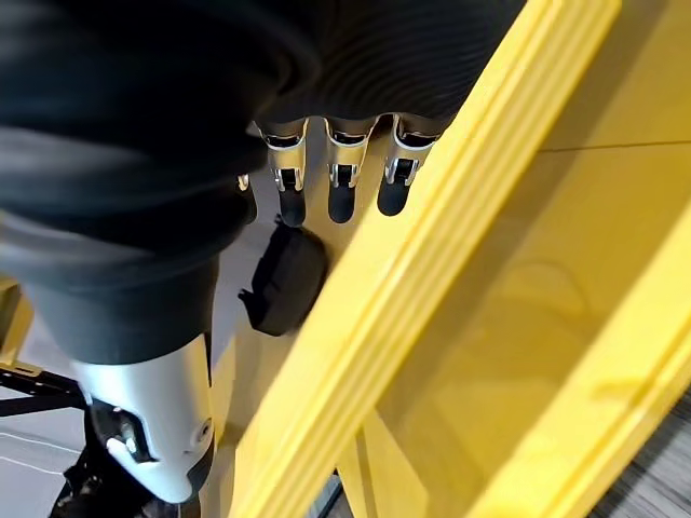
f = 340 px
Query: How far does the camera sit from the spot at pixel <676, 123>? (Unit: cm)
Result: The spot at pixel <676, 123> sits about 37.4 centimetres away.
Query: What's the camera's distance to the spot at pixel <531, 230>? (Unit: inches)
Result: Maybe 19.1 inches.
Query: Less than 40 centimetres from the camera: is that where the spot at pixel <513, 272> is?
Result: No
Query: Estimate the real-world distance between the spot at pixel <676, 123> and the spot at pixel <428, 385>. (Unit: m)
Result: The distance is about 0.454 metres.
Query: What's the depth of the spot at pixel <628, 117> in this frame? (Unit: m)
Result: About 0.424 metres.
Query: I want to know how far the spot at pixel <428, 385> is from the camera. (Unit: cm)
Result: I'd say 54.9 centimetres.
